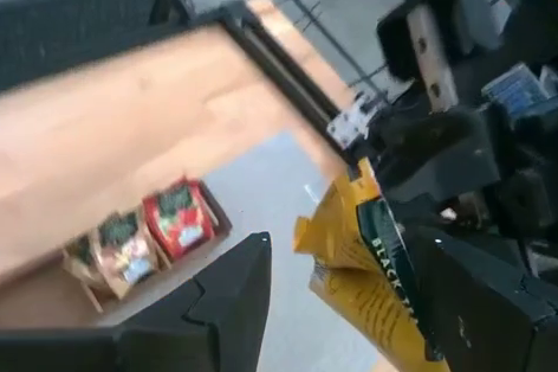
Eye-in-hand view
Vertical direction in the photo, the wooden tray at <34, 297> to the red packet at <176, 211>: up.
Left/right direction to push the wooden tray at <34, 297> to the red packet at <176, 211>: right.
The side of the image the yellow packet at <355, 292> must move toward to reach the red packet at <176, 211> is the left.
